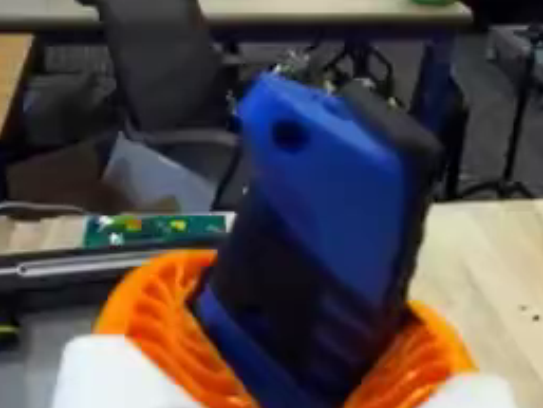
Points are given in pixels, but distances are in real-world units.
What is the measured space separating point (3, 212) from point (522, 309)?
0.614m

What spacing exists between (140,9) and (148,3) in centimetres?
4.2

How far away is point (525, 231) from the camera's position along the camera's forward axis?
0.919 metres

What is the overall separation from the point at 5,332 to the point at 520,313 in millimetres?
609

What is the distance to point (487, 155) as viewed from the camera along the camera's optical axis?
10.628 ft

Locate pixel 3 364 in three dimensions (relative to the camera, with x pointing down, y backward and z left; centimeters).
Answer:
(5.7, -27.6, 9.6)

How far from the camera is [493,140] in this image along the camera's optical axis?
11.089ft

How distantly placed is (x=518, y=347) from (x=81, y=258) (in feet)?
1.782

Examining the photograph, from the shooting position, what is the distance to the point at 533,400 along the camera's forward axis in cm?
65.6

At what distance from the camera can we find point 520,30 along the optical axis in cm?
415.5

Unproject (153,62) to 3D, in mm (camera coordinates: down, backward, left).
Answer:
(-317, -1753, 265)

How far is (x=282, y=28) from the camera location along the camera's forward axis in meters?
2.208

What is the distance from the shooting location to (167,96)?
69.55 inches

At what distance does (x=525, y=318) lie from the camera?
76.0 centimetres

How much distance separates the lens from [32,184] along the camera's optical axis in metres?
1.123

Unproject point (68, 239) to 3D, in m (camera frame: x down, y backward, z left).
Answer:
(0.040, -0.857, 0.223)
